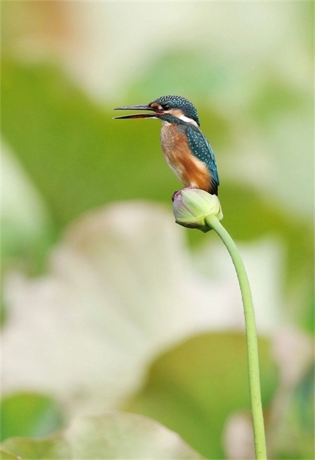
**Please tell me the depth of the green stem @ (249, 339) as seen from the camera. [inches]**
It's roughly 36.1 in from the lens.

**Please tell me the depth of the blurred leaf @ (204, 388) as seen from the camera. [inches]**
It's roughly 78.8 in from the lens.

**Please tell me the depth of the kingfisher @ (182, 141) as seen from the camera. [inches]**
It's roughly 39.9 in from the lens.

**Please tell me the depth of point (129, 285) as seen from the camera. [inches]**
It's roughly 87.6 in from the lens.

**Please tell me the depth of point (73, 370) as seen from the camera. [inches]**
It's roughly 88.2 in from the lens.

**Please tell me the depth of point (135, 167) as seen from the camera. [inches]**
It's roughly 95.0 in from the lens.

